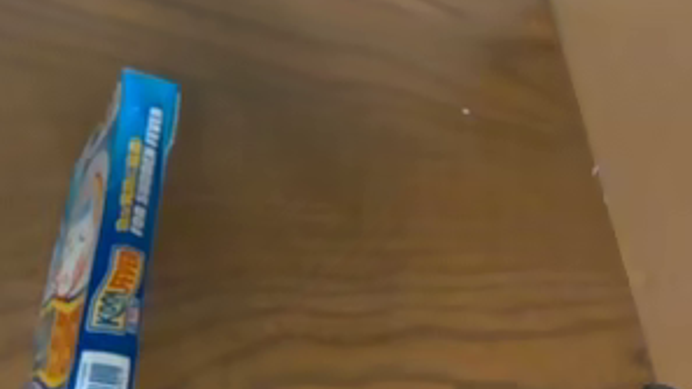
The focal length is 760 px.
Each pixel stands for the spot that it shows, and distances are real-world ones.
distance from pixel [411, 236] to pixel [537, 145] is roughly 6 inches
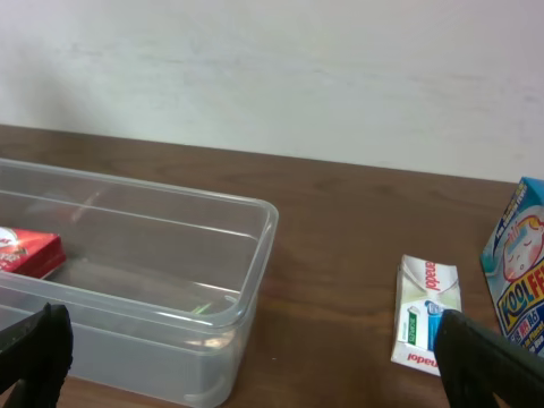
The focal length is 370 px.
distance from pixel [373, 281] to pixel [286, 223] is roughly 5 inches
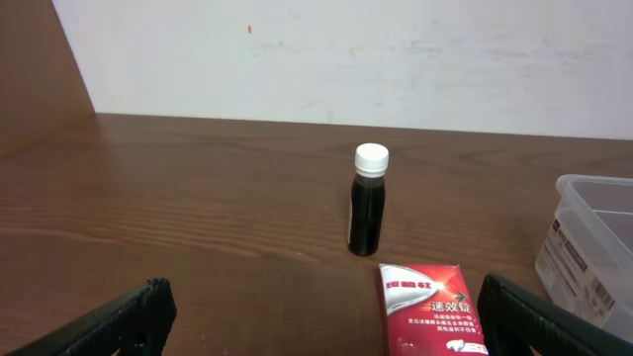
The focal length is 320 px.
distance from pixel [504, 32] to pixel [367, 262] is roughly 17 inches
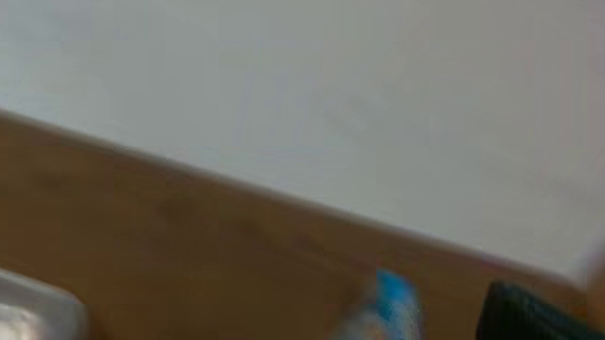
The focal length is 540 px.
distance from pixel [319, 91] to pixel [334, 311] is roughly 9 inches
